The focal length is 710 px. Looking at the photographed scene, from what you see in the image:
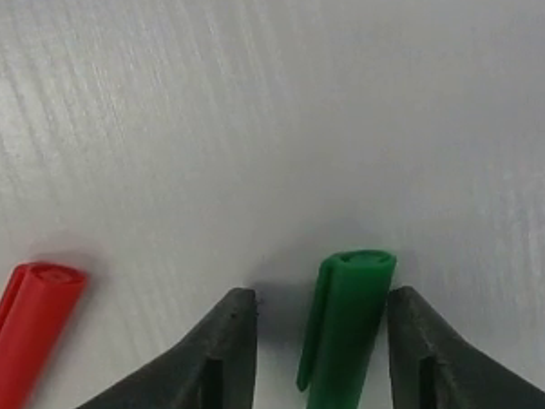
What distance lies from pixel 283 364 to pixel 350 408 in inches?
0.69

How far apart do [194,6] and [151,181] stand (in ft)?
0.116

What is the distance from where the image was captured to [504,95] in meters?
0.137

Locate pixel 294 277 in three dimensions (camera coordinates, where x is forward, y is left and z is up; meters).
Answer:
(0.150, -0.005, -0.016)

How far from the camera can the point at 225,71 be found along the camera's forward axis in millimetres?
139

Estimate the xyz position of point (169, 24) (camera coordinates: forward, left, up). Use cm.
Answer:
(13.7, 1.9, 3.4)

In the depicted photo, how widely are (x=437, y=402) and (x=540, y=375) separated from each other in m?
0.078

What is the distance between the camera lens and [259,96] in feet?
0.458

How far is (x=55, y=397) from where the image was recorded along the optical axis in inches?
6.33

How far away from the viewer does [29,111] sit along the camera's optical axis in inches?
5.61

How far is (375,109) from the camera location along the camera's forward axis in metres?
0.139

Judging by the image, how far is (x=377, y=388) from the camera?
0.157 meters

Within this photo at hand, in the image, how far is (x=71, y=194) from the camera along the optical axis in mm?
147

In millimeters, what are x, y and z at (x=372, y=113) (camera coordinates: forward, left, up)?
(140, -20, 18)

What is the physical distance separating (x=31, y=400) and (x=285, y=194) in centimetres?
7.5

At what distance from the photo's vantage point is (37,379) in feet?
0.506

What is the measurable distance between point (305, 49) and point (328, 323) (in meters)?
0.055
